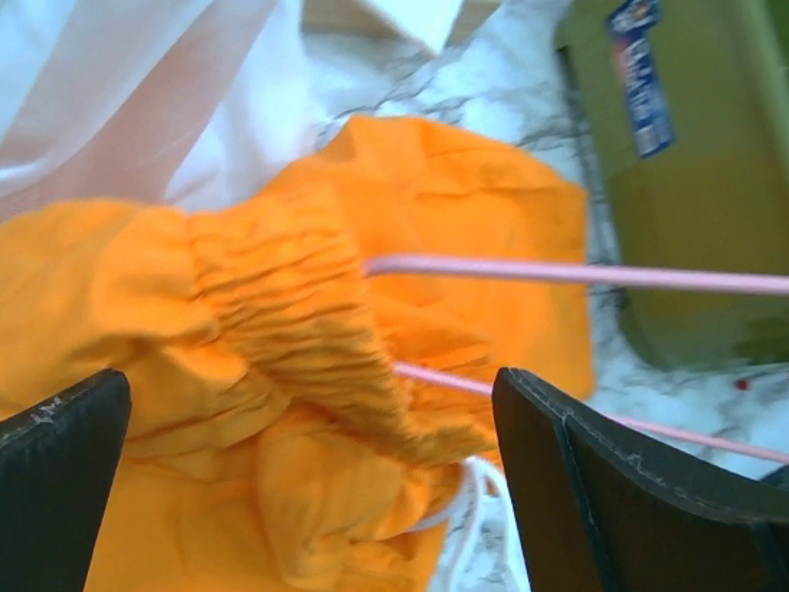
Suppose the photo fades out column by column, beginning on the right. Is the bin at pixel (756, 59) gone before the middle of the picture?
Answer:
Yes
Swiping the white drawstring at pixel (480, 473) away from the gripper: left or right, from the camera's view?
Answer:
Right
